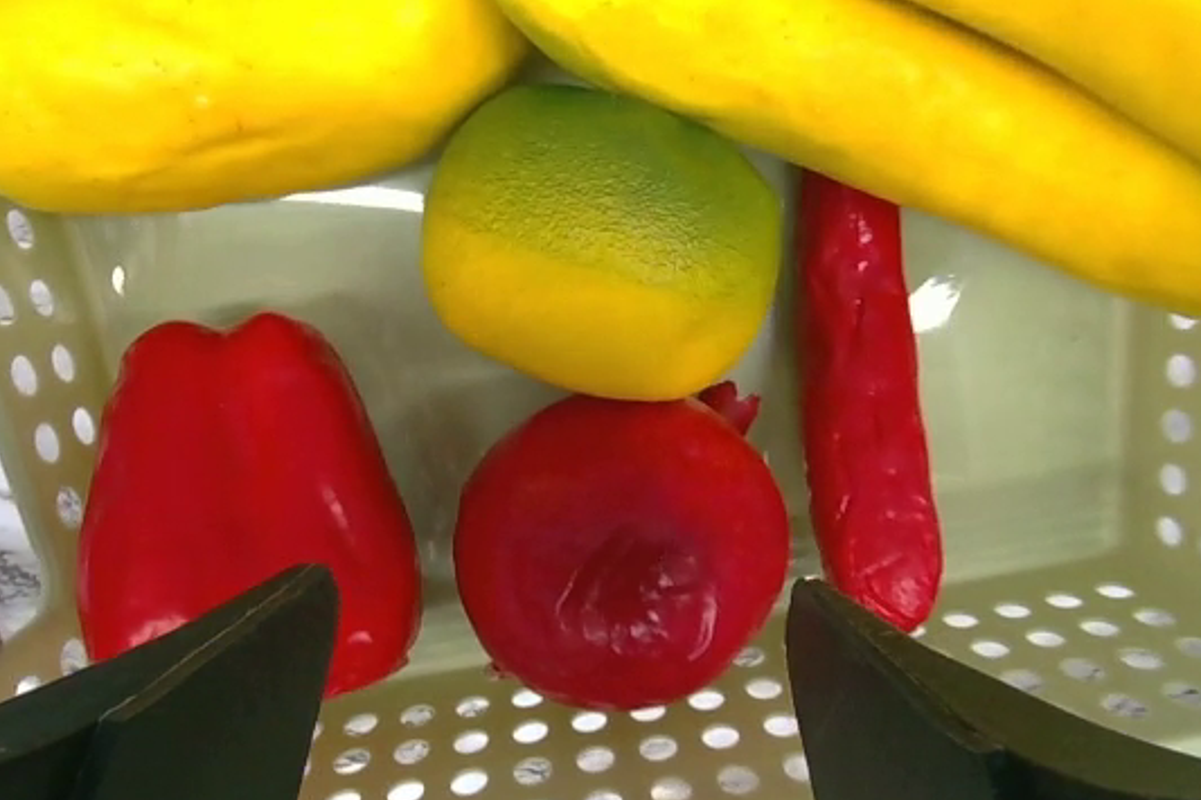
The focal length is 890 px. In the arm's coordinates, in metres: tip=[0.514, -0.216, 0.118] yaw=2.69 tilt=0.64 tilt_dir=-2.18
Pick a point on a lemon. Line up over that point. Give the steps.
Lemon: pixel (602, 235)
Where the gripper would land: (544, 552)
Error right in the picture ≈ 0.011 m
Error up in the picture ≈ 0.060 m
Picture right, in the arm's axes = (cos(yaw), sin(yaw)) = (cos(2.69), sin(2.69)) = (-0.900, 0.436)
Picture up, in the arm's axes = (-sin(yaw), cos(yaw)) = (-0.436, -0.900)
Move = error right × picture right + error up × picture up = 0.011 × (-0.900, 0.436) + 0.060 × (-0.436, -0.900) = (-0.036, -0.049) m
Goal = tip + move = (0.514, -0.216) + (-0.036, -0.049) = (0.478, -0.265) m
Length of the move = √((-0.036)² + (-0.049)²) = 0.061 m
Already lined up (within 0.02 m)? 0.061 ≥ 0.02, so no
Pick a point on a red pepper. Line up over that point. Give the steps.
Red pepper: pixel (242, 472)
Where the gripper would land: (544, 552)
Error right in the picture ≈ -0.058 m
Error up in the picture ≈ 0.015 m
Picture right, in the arm's axes = (cos(yaw), sin(yaw)) = (cos(2.69), sin(2.69)) = (-0.900, 0.436)
Picture up, in the arm's axes = (-sin(yaw), cos(yaw)) = (-0.436, -0.900)
Move = error right × picture right + error up × picture up = -0.058 × (-0.900, 0.436) + 0.015 × (-0.436, -0.900) = (0.046, -0.039) m
Goal = tip + move = (0.514, -0.216) + (0.046, -0.039) = (0.560, -0.255) m
Length of the move = √(0.046² + (-0.039)²) = 0.060 m
Already lined up (within 0.02 m)? 0.060 ≥ 0.02, so no
